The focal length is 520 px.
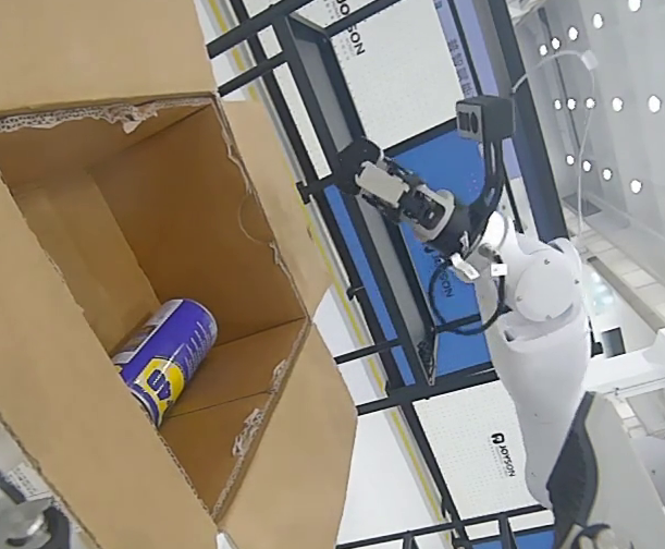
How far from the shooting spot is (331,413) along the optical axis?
49.9cm

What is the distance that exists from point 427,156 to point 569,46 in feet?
12.556

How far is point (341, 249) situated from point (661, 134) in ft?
13.038

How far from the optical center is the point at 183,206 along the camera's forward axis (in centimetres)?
53.4

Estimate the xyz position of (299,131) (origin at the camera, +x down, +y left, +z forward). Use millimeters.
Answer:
(-856, 199, 3378)

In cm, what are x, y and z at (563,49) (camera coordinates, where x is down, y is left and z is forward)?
(-234.4, -242.7, 592.5)

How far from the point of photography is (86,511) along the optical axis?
15.1 centimetres

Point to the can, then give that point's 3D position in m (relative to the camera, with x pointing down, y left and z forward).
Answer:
(165, 356), at (0.069, 0.142, 0.438)

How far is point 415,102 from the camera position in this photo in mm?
3096

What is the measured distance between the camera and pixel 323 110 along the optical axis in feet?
3.332

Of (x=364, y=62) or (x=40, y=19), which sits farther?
(x=364, y=62)

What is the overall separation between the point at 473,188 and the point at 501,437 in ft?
5.443

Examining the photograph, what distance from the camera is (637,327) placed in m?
5.541

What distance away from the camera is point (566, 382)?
0.572 meters

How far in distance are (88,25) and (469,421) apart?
3531 millimetres

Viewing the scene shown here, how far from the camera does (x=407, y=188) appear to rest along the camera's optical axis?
508 millimetres

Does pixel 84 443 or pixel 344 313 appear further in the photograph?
pixel 344 313

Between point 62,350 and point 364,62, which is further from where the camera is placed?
point 364,62
